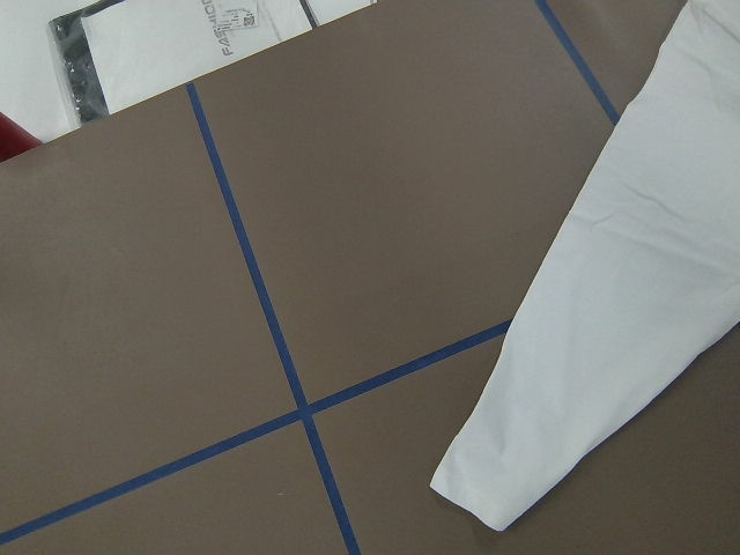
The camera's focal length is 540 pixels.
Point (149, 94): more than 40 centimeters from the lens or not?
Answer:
yes
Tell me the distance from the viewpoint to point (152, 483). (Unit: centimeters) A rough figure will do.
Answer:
about 51 centimeters
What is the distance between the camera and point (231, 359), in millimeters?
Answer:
about 530 millimeters
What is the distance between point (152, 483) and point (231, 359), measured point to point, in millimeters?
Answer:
about 136 millimeters
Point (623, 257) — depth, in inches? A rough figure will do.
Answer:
about 20 inches
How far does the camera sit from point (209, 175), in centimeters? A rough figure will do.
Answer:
about 59 centimeters
